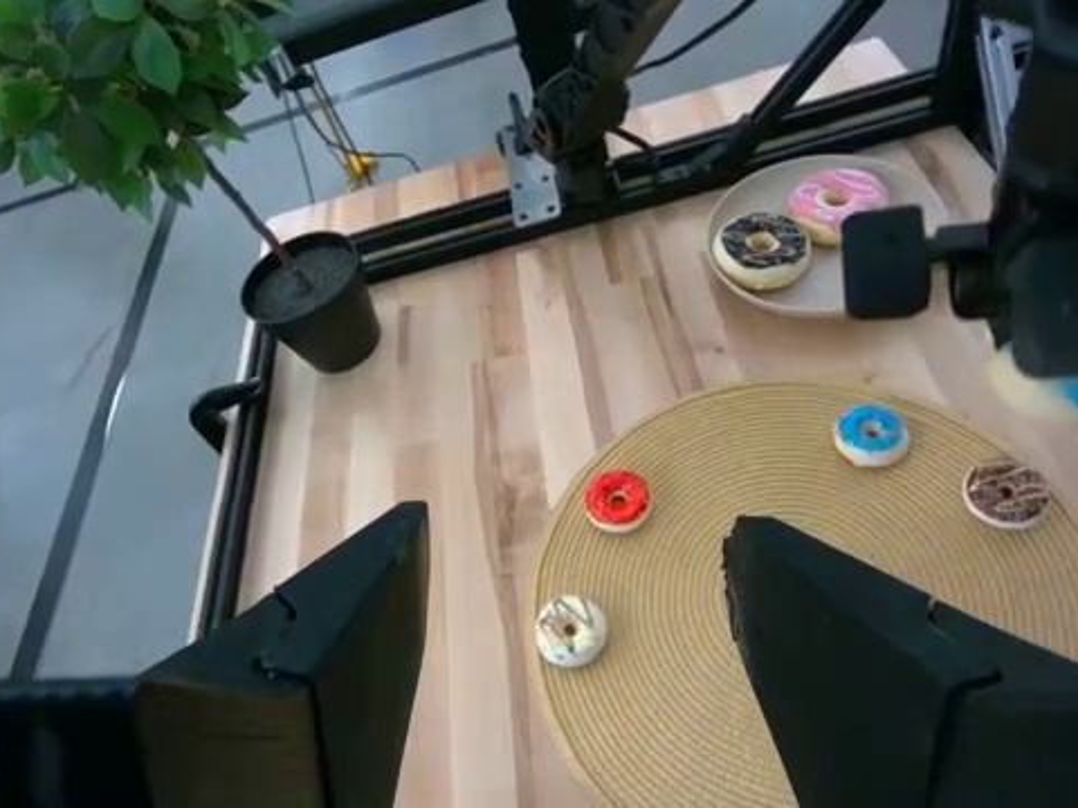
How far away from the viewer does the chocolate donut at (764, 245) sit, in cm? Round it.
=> 63 centimetres
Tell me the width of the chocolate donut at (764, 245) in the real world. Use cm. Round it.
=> 8 centimetres
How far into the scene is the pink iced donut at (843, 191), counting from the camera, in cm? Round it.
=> 64 centimetres
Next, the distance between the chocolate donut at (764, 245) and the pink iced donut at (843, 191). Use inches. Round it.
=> 4 inches
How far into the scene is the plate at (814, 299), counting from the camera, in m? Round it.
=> 0.61 metres
